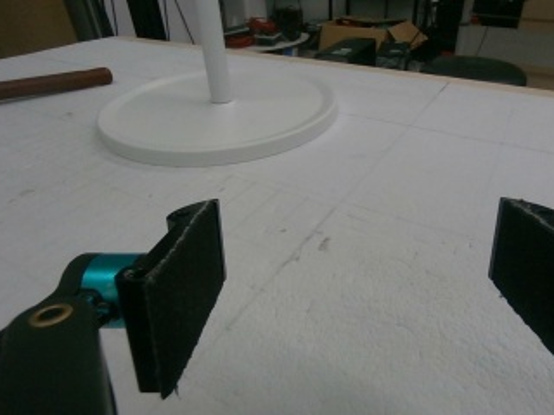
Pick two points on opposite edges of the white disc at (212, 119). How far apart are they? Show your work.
Real size ≈ 19.1 cm
Opposite edges: (99, 123), (334, 115)
Apparent size = √((334 − 99)² + (123 − 115)²) = 235 px
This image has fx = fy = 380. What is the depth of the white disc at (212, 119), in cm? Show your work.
Distance = focal length × real size ÷ apparent size = 380 × 19.1 ÷ 235 = 30.9 cm
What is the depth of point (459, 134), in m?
0.301
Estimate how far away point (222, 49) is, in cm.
31.7
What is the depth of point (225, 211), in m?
0.221
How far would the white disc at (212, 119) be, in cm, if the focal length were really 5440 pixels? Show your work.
Distance = focal length × real size ÷ apparent size = 5440 × 19.1 ÷ 235 = 442.1 cm
